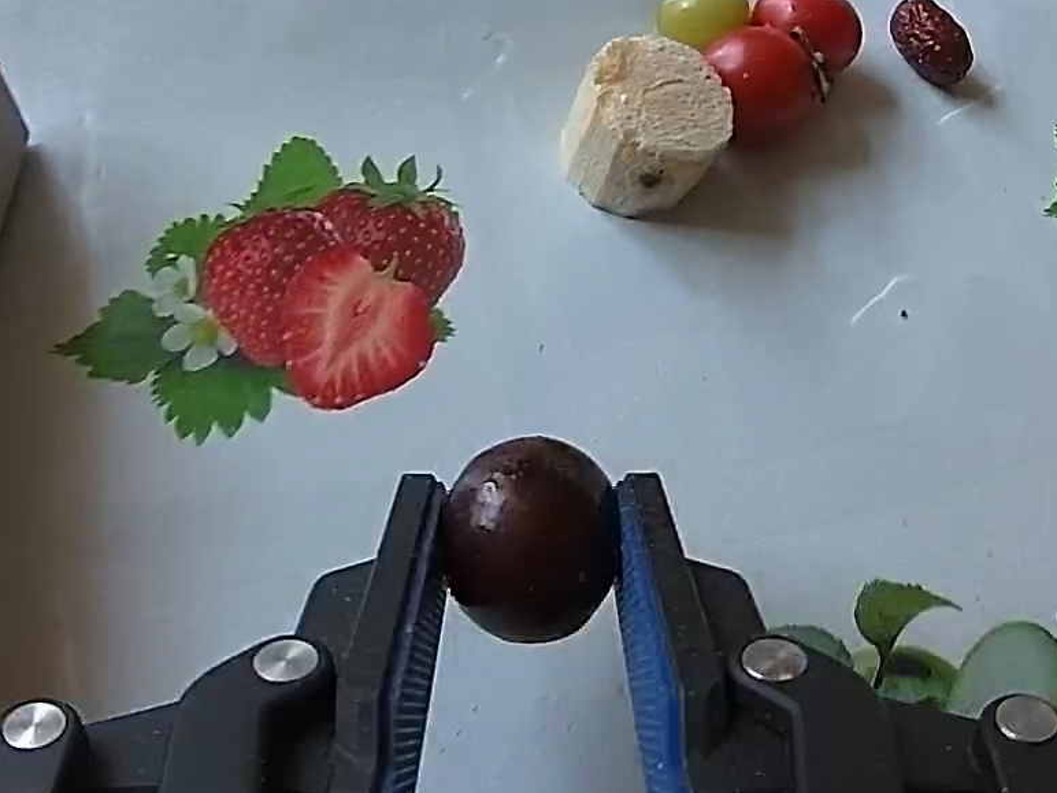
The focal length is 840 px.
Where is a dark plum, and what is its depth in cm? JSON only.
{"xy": [529, 544], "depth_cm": 10.6}
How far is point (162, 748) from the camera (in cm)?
6.9
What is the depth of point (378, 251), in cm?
18.9
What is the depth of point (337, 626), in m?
0.087
